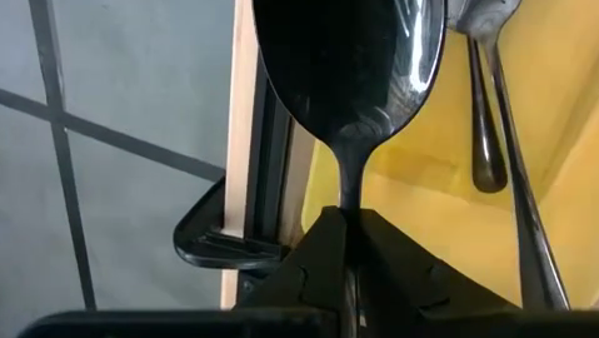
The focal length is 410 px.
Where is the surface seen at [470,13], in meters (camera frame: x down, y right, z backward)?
(-0.065, 0.071, -0.163)

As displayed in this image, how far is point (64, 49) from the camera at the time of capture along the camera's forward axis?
1.355 metres

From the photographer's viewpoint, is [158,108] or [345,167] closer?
[345,167]

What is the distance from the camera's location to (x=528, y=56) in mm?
181

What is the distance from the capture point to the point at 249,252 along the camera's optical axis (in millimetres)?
266

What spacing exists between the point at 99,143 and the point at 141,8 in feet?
1.922

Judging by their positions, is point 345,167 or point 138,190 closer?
point 345,167

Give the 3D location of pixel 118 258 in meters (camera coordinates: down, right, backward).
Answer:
(0.404, -0.820, -1.873)

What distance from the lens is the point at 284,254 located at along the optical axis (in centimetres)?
26.7

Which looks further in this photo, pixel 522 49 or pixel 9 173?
pixel 9 173

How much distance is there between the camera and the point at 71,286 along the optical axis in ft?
7.015

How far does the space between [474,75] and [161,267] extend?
1803 mm

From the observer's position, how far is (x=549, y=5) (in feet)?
0.555

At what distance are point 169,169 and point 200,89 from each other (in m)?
0.369

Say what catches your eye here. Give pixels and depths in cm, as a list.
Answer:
- black spoon (347, 38): 9.1 cm

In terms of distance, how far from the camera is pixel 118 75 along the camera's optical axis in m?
1.331

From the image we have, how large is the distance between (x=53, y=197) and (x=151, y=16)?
1055 millimetres

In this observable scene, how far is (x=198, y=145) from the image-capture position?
53.74 inches
